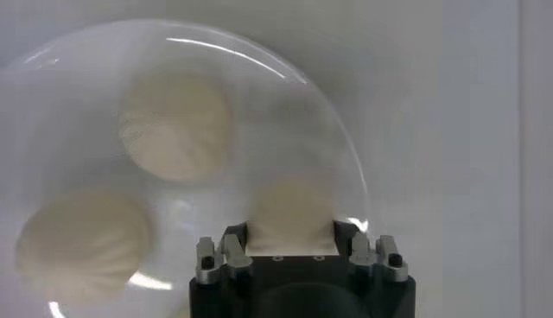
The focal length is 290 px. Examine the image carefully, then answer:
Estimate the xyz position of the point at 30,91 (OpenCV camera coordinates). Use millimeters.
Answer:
(-166, -49, 189)

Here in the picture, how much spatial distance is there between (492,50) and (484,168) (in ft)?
0.392

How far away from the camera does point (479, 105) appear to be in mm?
283

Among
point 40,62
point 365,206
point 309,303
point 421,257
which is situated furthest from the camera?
point 421,257

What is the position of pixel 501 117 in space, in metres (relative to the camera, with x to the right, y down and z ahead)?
(0.228, -0.049, 0.289)

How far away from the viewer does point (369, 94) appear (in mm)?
259

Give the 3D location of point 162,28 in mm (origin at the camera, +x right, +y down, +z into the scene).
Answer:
(-84, -97, 202)

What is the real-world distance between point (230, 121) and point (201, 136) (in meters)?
0.025

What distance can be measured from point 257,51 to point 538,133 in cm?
30.0

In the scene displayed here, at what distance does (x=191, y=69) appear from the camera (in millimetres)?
214

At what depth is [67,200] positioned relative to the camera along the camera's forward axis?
0.200 metres

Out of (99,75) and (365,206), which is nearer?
(99,75)

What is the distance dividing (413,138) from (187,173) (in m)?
0.207

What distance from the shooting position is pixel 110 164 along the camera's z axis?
8.33 inches

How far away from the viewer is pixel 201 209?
0.228 metres

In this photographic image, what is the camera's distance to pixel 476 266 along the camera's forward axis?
0.289 meters

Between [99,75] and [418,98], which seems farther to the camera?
[418,98]

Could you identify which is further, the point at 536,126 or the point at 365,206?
the point at 536,126

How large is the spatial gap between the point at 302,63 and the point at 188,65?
9.5 cm

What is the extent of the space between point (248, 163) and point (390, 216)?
142mm

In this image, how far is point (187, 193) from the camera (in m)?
0.225

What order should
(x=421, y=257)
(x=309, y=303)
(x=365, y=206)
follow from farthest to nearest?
(x=421, y=257), (x=365, y=206), (x=309, y=303)

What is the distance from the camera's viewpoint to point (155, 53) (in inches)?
8.11
